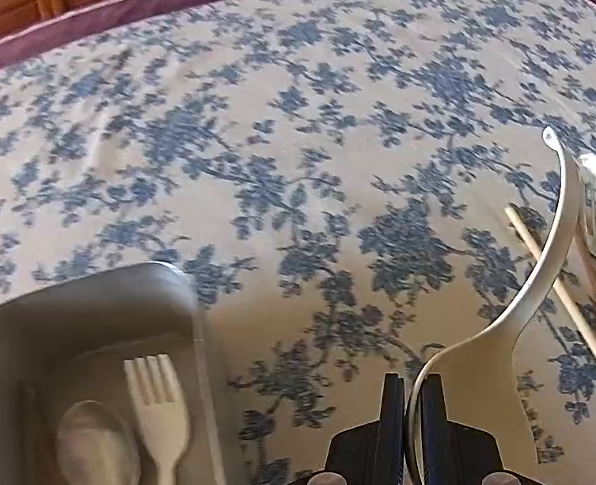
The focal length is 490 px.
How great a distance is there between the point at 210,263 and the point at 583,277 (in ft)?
0.703

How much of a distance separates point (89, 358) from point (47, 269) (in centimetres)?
8.9

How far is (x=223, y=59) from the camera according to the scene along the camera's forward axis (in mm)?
452

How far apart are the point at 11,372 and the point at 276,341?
0.467ft

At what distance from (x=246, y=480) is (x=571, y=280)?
0.201 metres

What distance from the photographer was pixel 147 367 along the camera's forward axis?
0.209m

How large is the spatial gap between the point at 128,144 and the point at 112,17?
0.757 meters

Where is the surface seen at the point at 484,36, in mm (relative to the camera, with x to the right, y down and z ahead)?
(186, -221, 454)

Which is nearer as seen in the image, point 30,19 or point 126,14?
point 126,14

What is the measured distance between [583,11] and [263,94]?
46.0 centimetres

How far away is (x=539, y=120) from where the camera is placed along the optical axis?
0.344 m

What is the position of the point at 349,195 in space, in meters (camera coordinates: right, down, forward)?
(0.032, -0.029, 0.302)

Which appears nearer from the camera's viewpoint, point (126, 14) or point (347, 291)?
point (347, 291)

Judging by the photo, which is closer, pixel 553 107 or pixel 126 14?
pixel 553 107

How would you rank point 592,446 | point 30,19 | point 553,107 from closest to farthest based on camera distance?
point 592,446
point 553,107
point 30,19

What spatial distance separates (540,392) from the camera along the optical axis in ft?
0.656

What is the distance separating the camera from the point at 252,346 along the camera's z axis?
23.9cm

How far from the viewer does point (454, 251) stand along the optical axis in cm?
26.4

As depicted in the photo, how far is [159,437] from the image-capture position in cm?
20.3

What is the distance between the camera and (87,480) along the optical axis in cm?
18.4

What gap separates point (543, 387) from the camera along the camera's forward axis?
20.2 cm

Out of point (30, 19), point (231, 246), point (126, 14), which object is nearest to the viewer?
point (231, 246)

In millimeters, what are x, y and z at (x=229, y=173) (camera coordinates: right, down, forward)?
(-47, -46, 328)
